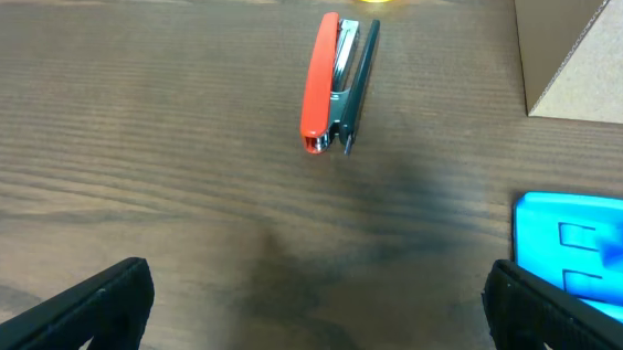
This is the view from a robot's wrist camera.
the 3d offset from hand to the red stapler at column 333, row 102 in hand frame The gripper-frame move from the fingertips to the red stapler at column 333, row 102 is 1.1 cm to the right, 0.7 cm up and 12.7 cm forward.
